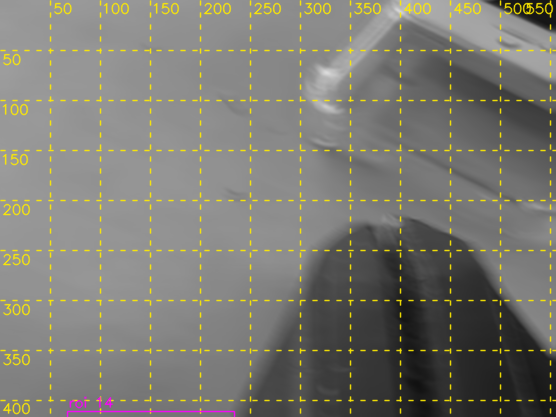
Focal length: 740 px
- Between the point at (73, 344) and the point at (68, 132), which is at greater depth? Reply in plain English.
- The farther one is the point at (68, 132).
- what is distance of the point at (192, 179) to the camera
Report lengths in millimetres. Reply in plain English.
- The camera is 150mm from the point at (192, 179).
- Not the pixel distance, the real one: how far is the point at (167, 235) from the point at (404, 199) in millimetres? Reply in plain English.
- Approximately 48mm.
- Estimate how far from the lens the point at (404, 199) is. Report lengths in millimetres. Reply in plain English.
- Depth: 150mm.
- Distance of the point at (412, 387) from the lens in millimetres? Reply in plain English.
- Maybe 66mm.
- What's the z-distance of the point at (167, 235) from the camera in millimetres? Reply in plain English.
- About 140mm.
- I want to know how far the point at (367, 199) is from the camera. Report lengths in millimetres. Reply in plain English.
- Looks like 149mm.
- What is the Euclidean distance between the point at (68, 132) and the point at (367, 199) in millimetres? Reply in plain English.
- My estimate is 63mm.
